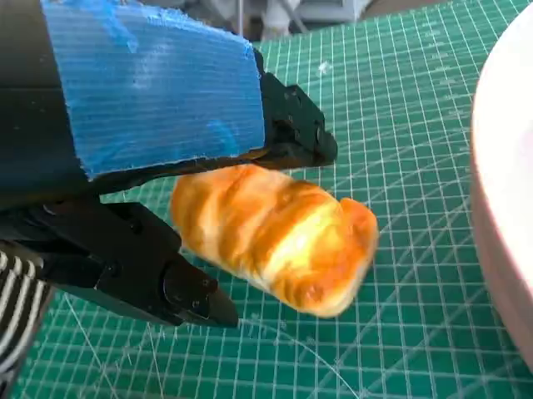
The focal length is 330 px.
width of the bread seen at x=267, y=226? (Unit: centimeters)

The bread seen at x=267, y=226: about 5.2 cm.

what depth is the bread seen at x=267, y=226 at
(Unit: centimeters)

I'd say 14.1 cm.

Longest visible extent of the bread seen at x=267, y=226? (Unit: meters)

Best guess, 0.103 m.

